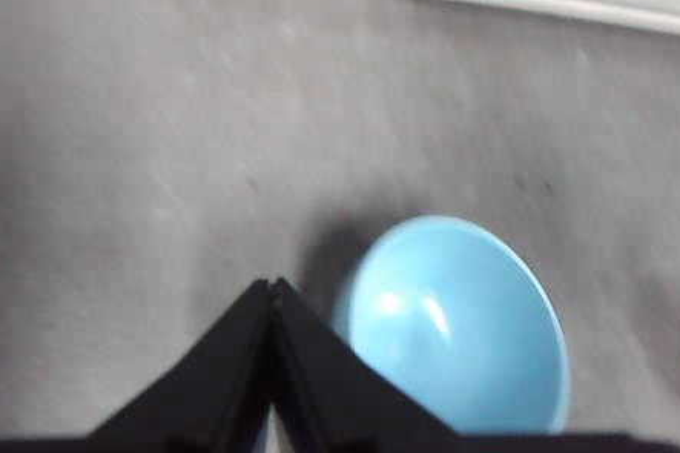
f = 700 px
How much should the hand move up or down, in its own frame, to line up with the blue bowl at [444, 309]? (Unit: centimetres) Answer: It's 13.4 centimetres down.
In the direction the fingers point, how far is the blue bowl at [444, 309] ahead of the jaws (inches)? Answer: Approximately 8.5 inches.
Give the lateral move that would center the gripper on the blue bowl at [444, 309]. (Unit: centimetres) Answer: Best guess: 9.2 centimetres to the right.
